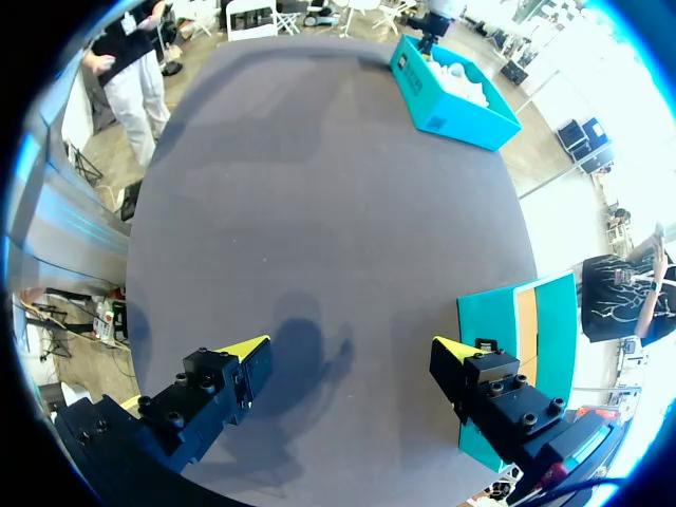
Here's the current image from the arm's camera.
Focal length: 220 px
Prompt: How far does the camera sit from the spot at pixel 370,184? A rough figure will do.
Response: That's 40 centimetres.

Prompt: What's the spatial distance between the spot at pixel 189,129 and the spot at pixel 476,305? A rough figure will do.
Response: The distance is about 70 centimetres.

Prompt: Which object lies further away from the lens, the spot at pixel 325,146 or the spot at pixel 359,324?
Response: The spot at pixel 325,146 is more distant.

Prompt: Figure out whether the spot at pixel 476,305 or the spot at pixel 522,303 is nearer the camera.
Response: The spot at pixel 476,305 is closest.

